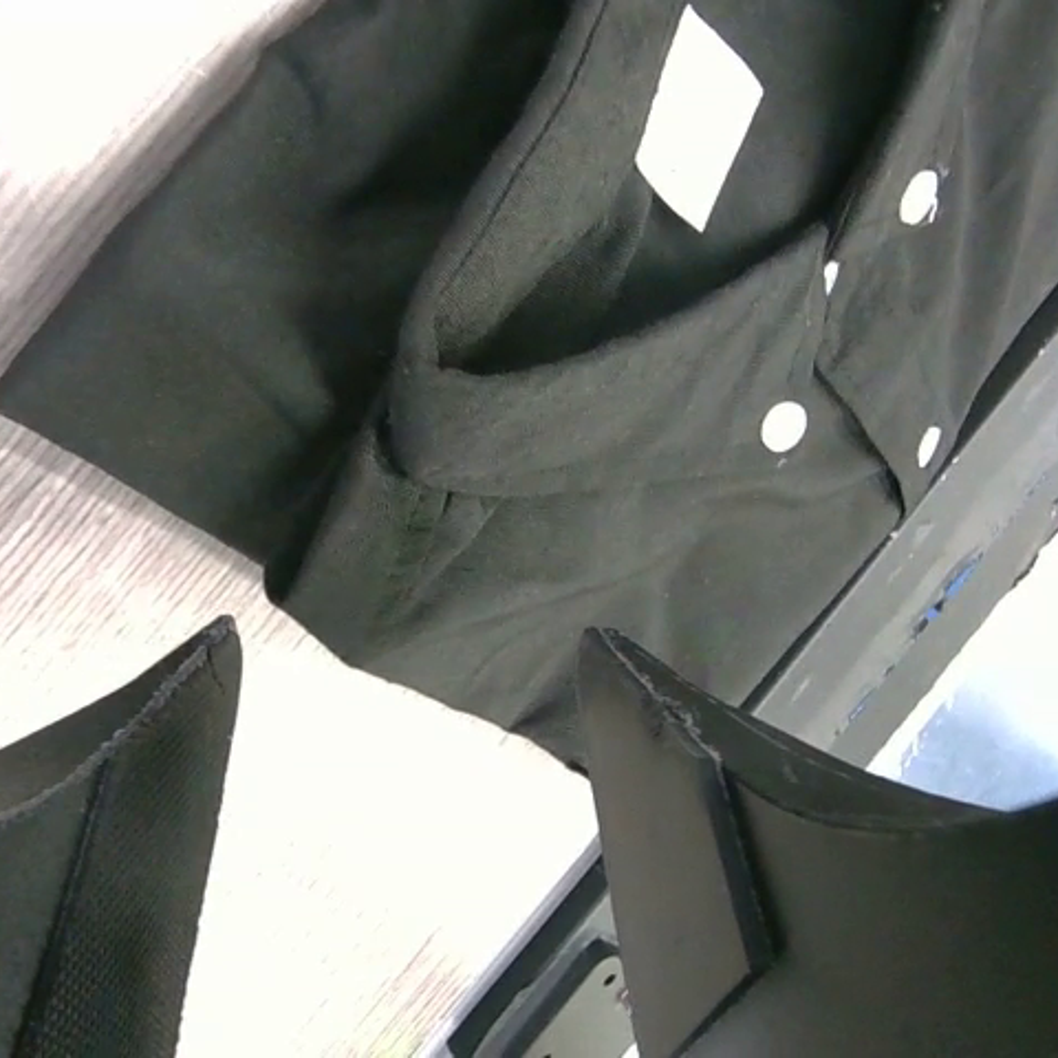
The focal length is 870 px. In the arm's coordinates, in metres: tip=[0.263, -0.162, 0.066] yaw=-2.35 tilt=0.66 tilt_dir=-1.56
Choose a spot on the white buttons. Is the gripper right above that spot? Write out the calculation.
White buttons: pixel (785, 426)
Spot straight below the gripper: (346, 572)
Error right in the image: about 0.115 m
Error up in the image: about 0.015 m
Image right, in the arm's axes = (cos(yaw), sin(yaw)) = (cos(-2.35), sin(-2.35)) = (-0.703, -0.711)
Image up, in the arm's axes = (-sin(yaw), cos(yaw)) = (0.711, -0.703)
Move = error right * image right + error up * image up = 0.115 * (-0.703, -0.711) + 0.015 * (0.711, -0.703) = (-0.070, -0.092) m
New position = tip + move = (0.263, -0.162) + (-0.070, -0.092) = (0.193, -0.254) m
Length of the move = sqrt((-0.070)^2 + (-0.092)^2) = 0.116 m
Lined up (within 0.02 m)? 0.116 >= 0.02, so no
